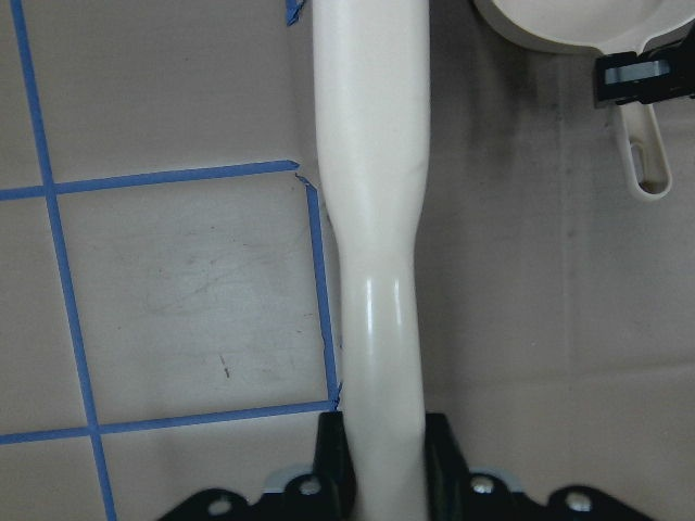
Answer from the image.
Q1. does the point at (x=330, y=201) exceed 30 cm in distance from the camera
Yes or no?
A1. no

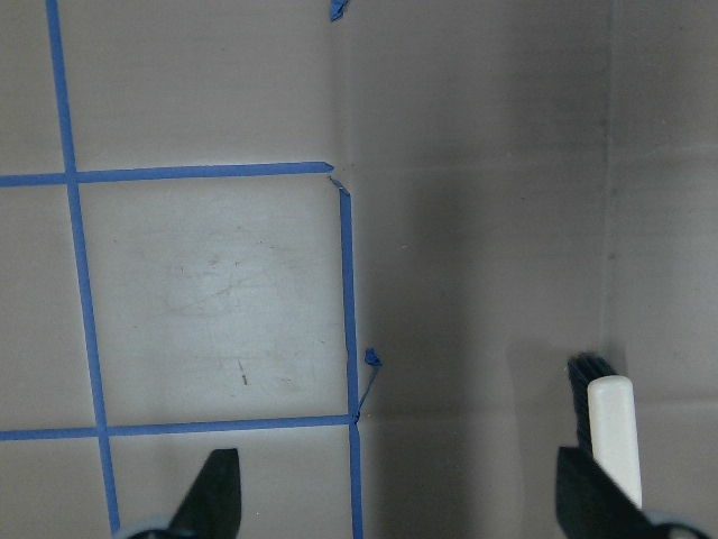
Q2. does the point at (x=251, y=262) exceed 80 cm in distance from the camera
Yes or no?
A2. no

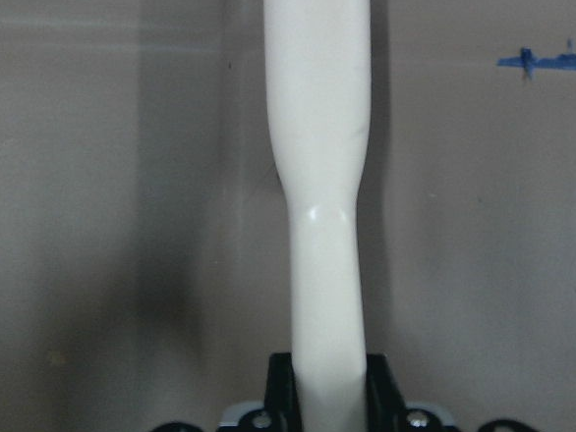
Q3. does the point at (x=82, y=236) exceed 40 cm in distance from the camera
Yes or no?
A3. no

